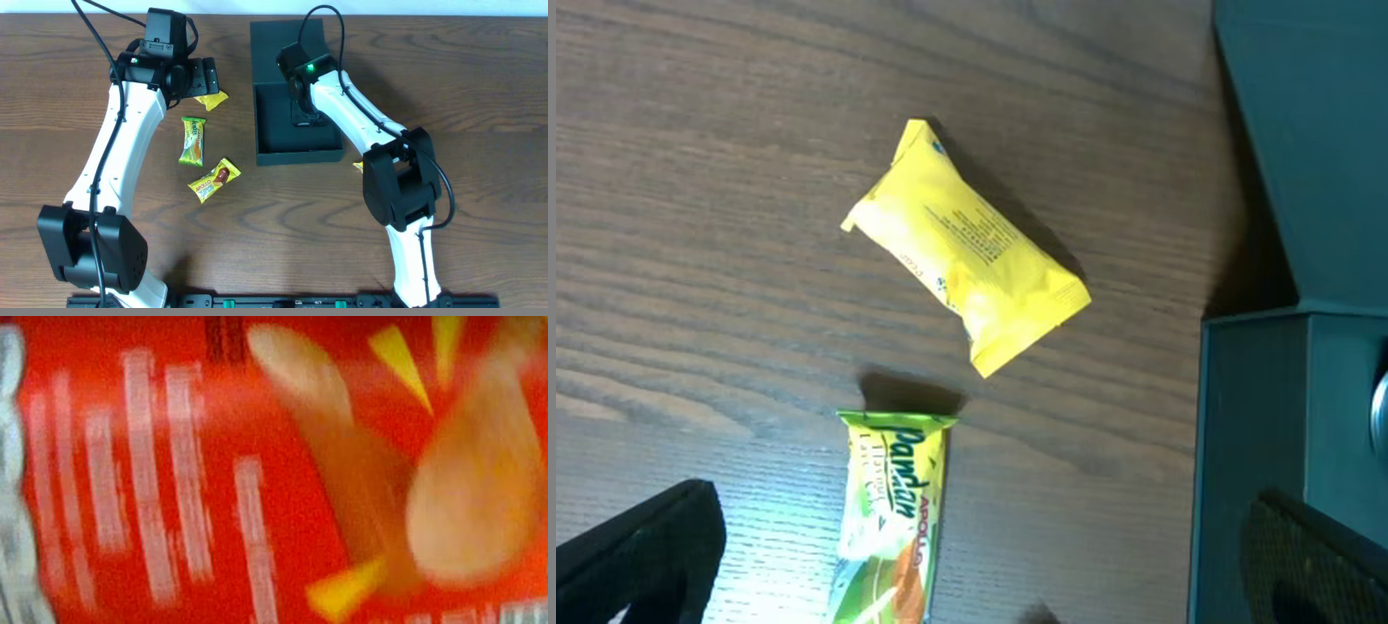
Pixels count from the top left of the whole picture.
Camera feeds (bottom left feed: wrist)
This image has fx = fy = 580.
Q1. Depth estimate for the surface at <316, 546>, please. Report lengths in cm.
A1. Roughly 6.0 cm from the viewpoint.

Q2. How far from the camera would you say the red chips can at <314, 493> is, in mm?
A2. Approximately 60 mm.

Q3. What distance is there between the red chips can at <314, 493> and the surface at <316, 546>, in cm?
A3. Estimated: 0.5 cm.

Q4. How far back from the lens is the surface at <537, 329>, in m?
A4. Maybe 0.061 m.

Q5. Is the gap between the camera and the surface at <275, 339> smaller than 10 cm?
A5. Yes

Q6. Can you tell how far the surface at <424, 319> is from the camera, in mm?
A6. About 62 mm from the camera.

